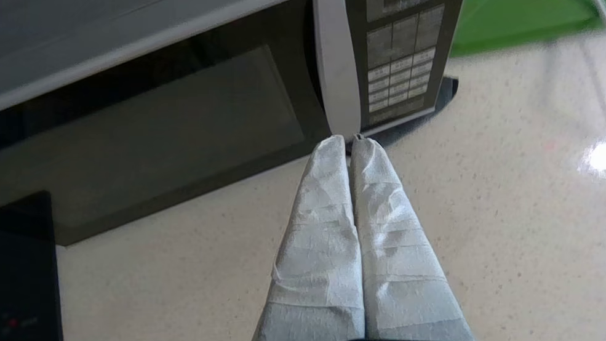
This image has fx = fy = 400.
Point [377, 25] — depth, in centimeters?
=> 30.1 centimeters from the camera.
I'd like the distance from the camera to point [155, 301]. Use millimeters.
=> Around 474 millimeters.
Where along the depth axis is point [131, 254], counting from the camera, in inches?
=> The depth is 19.6 inches.
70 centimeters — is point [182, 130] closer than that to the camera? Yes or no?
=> yes
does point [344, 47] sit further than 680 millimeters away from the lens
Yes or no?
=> no
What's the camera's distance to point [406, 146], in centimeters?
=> 49.3 centimeters.
